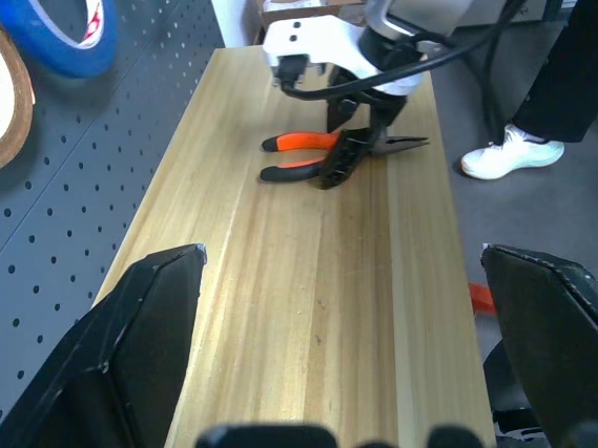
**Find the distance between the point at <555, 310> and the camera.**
about 7.4 cm

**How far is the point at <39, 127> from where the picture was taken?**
about 27.7 cm

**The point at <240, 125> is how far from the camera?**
about 45.9 cm

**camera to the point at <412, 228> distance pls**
about 34.0 cm

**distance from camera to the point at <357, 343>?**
about 28.4 cm

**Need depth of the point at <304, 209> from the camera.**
about 37.0 cm

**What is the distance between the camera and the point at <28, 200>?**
about 26.9 cm

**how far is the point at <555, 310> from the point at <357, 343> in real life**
about 22.1 cm

